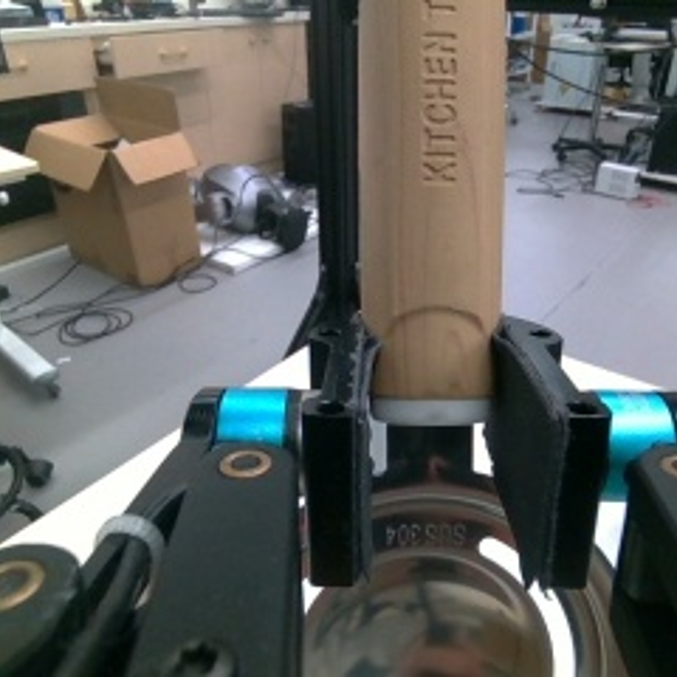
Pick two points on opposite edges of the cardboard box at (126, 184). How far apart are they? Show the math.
Real size ~ 70.9 cm
Edges: (95, 116), (169, 278)
Size in pixels = sqrt((169 - 95)**2 + (278 - 116)**2) = 178 px
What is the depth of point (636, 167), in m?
3.53
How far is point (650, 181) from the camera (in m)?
3.57
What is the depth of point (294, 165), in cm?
333.8
